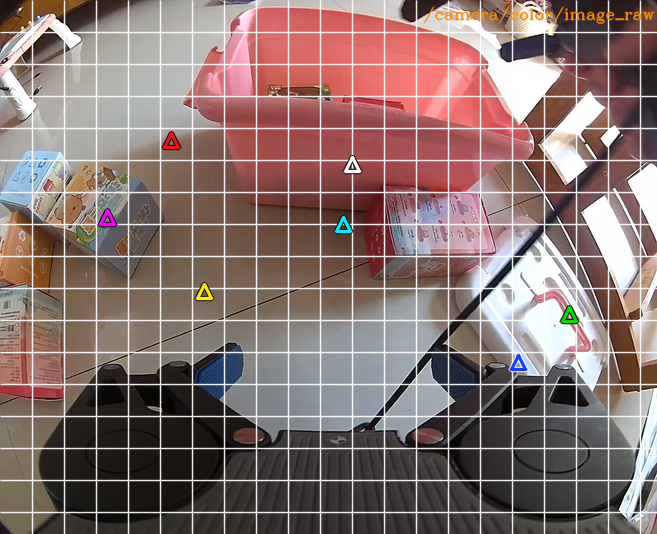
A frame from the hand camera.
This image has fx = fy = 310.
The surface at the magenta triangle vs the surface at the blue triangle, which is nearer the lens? The surface at the magenta triangle.
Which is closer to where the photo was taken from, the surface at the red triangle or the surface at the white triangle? The surface at the white triangle.
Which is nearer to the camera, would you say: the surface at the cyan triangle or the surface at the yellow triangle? The surface at the yellow triangle.
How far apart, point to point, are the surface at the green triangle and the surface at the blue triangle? 0.093 meters.
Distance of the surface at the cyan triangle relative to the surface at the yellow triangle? 0.163 meters.
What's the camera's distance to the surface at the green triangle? 0.287 meters.
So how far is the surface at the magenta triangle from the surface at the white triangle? 0.225 meters.
